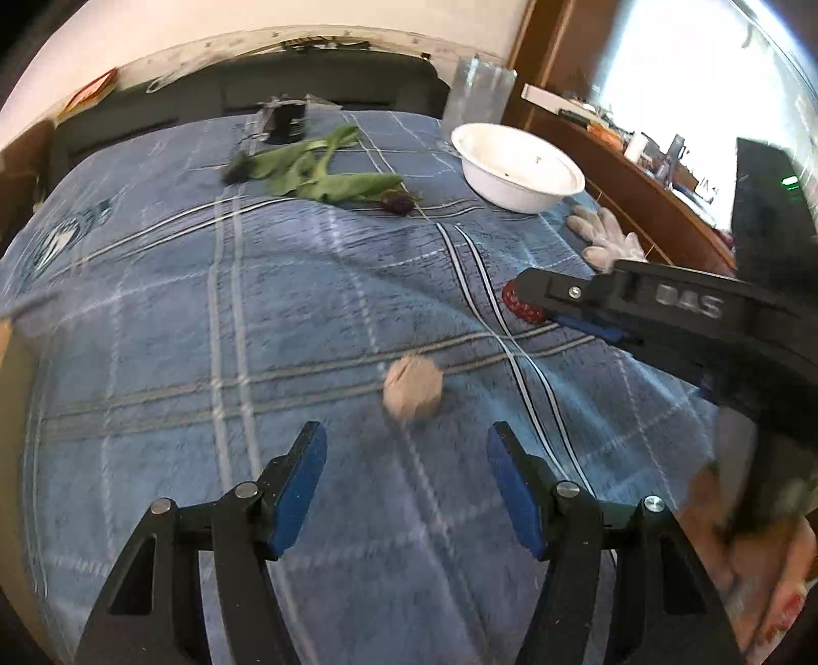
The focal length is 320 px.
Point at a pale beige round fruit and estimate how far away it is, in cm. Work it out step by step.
Position in the image: (413, 388)
Edges: (405, 423), (419, 355)
Apparent span = sqrt((419 - 405)^2 + (423 - 355)^2) = 69 px
Actual span ≈ 3.2 cm
Distance from the camera = focal length * actual span / apparent span = 320 * 3.2 / 69 = 14.8 cm
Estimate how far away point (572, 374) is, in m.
0.178
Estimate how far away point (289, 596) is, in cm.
8.6
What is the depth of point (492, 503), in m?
0.125
